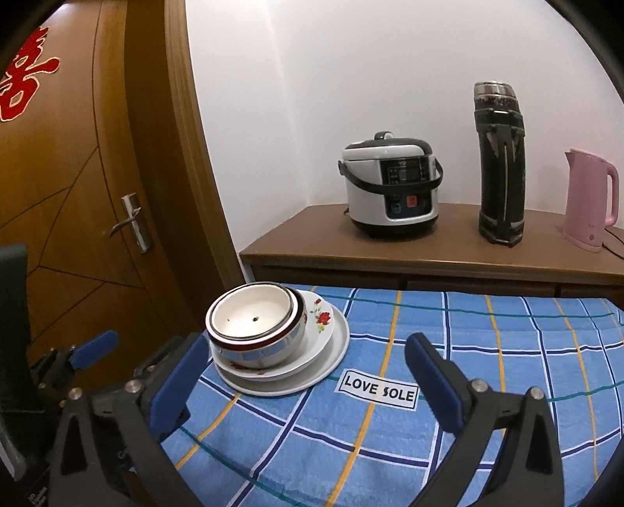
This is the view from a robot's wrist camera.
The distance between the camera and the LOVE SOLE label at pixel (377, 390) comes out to 0.233 m.
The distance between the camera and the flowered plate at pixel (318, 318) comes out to 0.326 m.
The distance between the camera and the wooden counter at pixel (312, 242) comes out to 0.542 m.
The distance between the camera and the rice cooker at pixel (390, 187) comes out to 0.421 m.
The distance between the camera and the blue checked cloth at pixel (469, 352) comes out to 0.241 m.
